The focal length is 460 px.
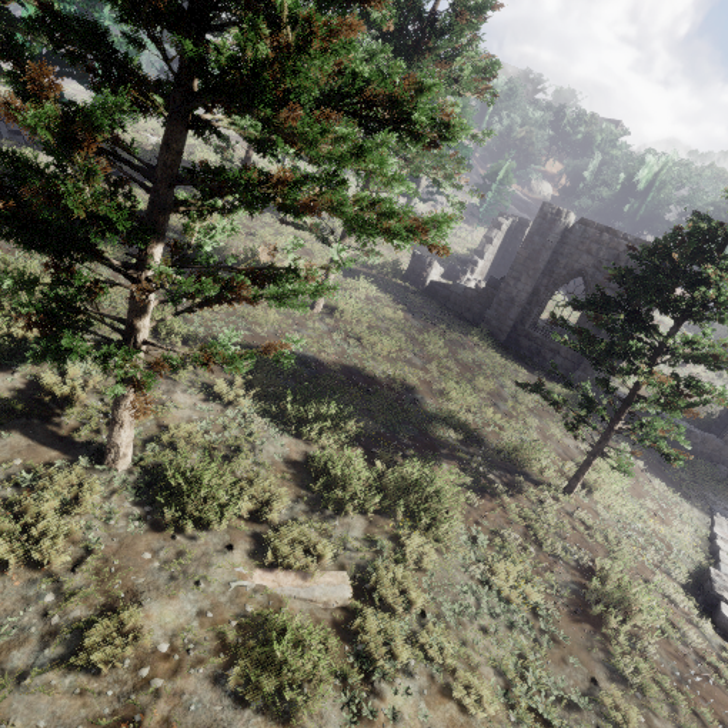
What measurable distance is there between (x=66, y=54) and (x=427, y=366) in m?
11.9

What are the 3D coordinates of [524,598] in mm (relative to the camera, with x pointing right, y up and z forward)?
(3028, -4439, 8378)

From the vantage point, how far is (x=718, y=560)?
39.8 ft

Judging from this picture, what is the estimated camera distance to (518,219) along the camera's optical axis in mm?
30498

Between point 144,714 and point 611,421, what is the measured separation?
1102cm

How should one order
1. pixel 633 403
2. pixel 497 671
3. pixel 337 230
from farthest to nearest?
pixel 337 230 → pixel 633 403 → pixel 497 671

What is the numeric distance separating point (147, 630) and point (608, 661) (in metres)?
7.61

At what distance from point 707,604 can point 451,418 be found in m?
7.36

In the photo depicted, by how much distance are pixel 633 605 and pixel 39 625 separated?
9.88 meters

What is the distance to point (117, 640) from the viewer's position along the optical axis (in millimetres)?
4984

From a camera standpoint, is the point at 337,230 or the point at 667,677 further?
the point at 337,230

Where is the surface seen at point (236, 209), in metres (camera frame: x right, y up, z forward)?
(-1.94, 2.33, 7.07)

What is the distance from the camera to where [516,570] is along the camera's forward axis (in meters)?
8.72

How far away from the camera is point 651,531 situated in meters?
12.3

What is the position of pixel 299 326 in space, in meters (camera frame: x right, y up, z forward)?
(-2.14, 1.21, 15.11)

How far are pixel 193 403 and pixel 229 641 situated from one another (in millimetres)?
5189

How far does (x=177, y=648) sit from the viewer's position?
17.2 feet

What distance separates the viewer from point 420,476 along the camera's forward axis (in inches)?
357

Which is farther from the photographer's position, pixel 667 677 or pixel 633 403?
pixel 633 403

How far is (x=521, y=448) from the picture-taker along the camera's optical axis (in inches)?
508

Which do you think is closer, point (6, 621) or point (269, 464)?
point (6, 621)

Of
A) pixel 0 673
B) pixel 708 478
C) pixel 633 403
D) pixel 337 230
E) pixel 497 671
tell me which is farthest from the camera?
pixel 337 230

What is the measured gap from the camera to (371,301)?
780 inches
